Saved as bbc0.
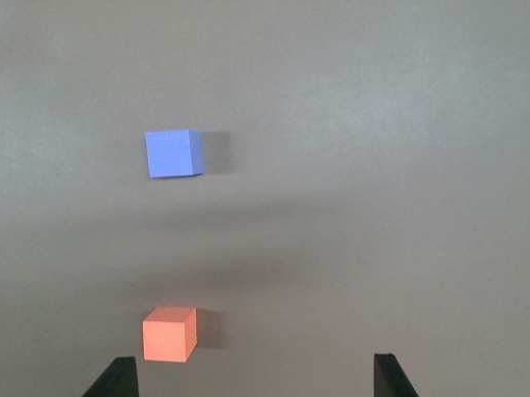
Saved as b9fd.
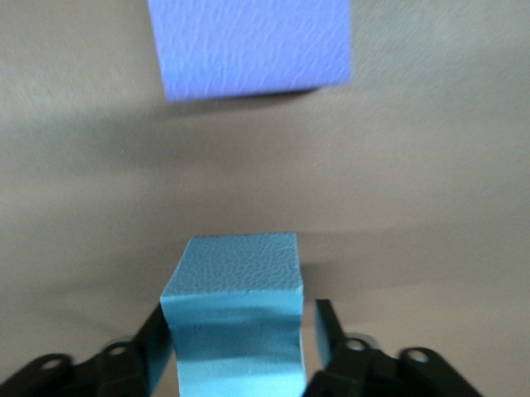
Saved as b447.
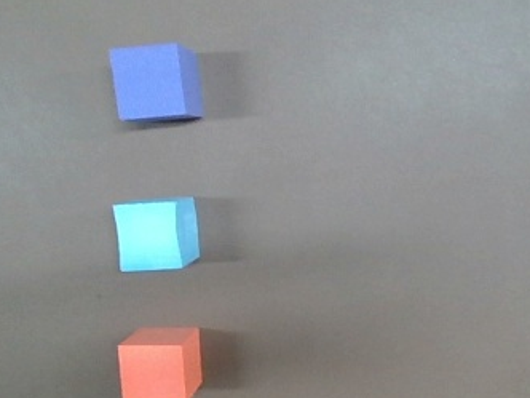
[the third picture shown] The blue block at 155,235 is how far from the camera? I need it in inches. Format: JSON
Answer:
{"result_in": 22.4}
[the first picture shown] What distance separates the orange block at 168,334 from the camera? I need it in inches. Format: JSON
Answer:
{"result_in": 22.5}
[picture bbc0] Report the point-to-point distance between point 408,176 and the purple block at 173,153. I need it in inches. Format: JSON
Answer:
{"result_in": 12.9}
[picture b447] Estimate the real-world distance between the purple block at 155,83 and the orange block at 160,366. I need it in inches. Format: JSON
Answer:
{"result_in": 10.1}
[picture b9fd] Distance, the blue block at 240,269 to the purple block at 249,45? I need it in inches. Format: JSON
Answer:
{"result_in": 3.4}
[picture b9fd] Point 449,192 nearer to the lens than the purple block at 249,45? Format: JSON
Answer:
{"result": false}
